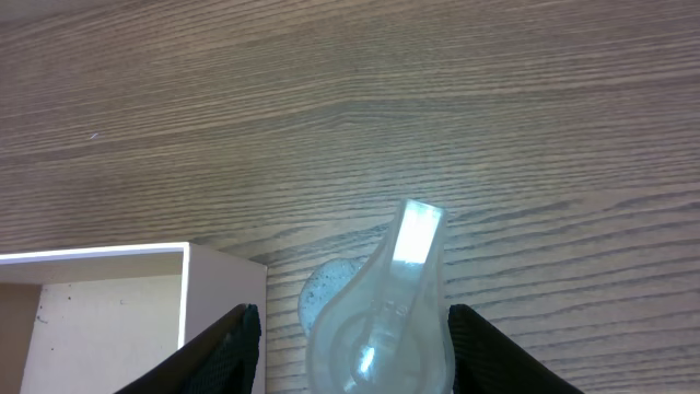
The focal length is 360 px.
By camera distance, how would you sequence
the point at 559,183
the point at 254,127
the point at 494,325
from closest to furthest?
the point at 494,325 < the point at 559,183 < the point at 254,127

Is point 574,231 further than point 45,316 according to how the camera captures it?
No

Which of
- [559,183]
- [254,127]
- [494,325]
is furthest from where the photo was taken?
[254,127]

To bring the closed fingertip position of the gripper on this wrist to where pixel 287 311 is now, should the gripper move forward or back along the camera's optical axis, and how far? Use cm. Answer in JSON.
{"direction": "forward", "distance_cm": 15.2}

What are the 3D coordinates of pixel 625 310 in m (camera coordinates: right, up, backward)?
(0.174, -0.072, -0.220)

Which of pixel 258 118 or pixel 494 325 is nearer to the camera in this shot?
pixel 494 325

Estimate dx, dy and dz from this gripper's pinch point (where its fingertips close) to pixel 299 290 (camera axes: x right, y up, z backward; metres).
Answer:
(-0.033, -0.032, -0.156)

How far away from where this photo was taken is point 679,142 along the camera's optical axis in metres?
0.245

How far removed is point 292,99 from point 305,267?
141 millimetres

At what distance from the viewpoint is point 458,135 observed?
269 mm

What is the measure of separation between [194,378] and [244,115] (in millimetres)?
266

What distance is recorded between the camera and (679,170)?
0.788 feet

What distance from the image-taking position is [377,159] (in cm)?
27.2

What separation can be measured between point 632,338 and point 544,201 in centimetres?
9.6

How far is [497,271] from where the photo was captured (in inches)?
9.31

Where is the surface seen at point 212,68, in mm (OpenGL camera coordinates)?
(-121, 115, -319)

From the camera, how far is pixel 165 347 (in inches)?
9.77

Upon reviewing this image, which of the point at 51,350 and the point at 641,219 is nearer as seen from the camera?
the point at 641,219

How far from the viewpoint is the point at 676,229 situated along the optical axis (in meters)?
0.230

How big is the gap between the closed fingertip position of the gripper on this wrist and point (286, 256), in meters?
0.170

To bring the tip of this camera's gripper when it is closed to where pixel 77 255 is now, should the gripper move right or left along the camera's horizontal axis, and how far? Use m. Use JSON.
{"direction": "left", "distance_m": 0.133}

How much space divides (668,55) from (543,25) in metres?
0.091

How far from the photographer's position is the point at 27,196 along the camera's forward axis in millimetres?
304

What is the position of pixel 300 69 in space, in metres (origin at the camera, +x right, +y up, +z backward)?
(-0.040, 0.109, -0.306)

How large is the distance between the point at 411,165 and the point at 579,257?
12.7 cm

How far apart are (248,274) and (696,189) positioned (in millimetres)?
300

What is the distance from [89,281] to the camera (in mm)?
269
